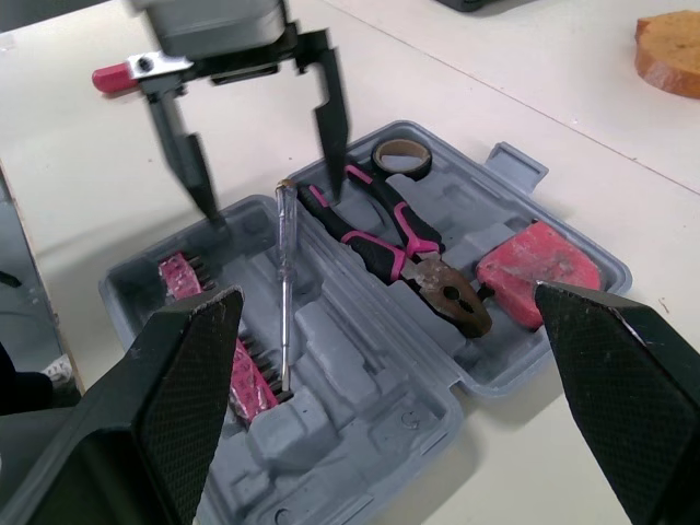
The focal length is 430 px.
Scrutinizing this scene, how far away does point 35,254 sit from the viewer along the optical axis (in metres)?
0.308

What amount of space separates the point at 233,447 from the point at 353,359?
7.1cm

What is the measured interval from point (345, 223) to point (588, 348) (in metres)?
0.206

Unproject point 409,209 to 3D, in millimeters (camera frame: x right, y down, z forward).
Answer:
(41, -39, 274)

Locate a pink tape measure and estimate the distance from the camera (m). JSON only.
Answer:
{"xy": [536, 260], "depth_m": 0.237}

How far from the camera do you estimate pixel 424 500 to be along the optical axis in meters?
0.187

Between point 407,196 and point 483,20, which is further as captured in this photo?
point 483,20

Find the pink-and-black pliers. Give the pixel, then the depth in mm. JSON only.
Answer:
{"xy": [398, 247], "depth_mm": 263}

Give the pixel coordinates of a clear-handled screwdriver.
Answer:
(287,284)

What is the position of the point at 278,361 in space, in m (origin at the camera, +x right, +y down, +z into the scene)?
(-0.036, 0.048, 0.230)

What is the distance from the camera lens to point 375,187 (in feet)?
0.949

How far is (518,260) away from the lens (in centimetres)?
24.0

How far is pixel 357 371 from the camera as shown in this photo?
0.714 ft

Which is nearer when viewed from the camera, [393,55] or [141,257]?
[141,257]

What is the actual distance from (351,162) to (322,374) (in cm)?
15.5

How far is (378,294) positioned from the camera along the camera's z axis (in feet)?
0.788

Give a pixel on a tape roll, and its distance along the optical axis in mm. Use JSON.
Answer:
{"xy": [400, 159], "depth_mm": 318}

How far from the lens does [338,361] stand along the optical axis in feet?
0.728

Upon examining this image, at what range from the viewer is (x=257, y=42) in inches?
5.68

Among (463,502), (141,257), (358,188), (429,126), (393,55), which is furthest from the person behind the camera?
(393,55)

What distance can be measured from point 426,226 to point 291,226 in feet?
0.273
